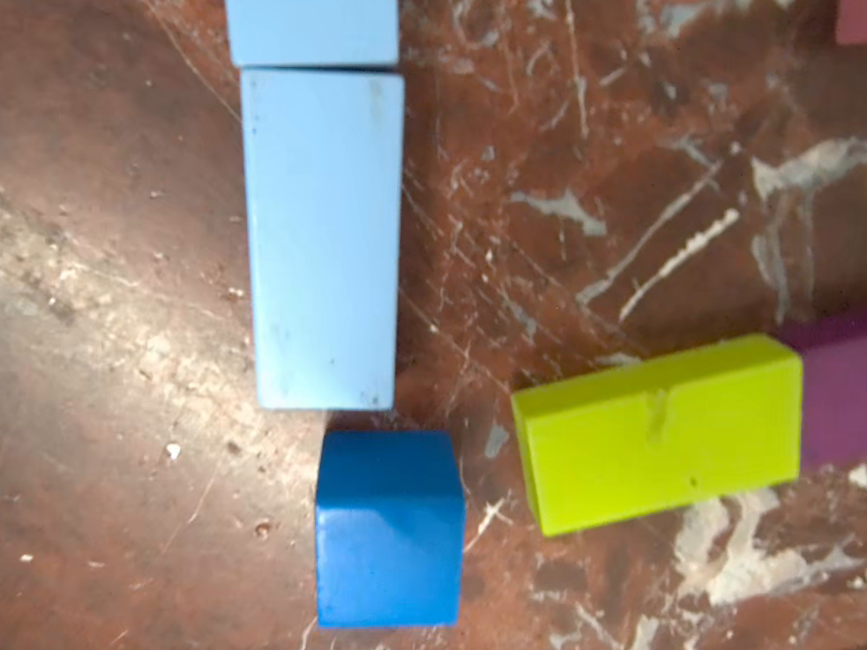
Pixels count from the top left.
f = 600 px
Please work out how wide the lime-green painted wooden brick at (682, 428) is.
a) 3.2 centimetres b) 4.9 centimetres
-> a
Estimate the distance from the camera to the lime-green painted wooden brick at (682, 428).
a) 7.5 centimetres b) 13.2 centimetres
-> b
Distance of the light blue block at (323, 119) from the lens?
a) 6.5 centimetres b) 10.6 centimetres
-> b
Guess the length of the lime-green painted wooden brick at (682, 428).
a) 3.3 centimetres b) 6.3 centimetres
-> b
Length of the straight line joining the light blue block at (323, 119) and the lime-green painted wooden brick at (682, 428)?
a) 14.2 centimetres b) 6.6 centimetres c) 9.7 centimetres
-> c
For my lab report, what is the width of the light blue block at (323, 119)?
-> 2.8 centimetres
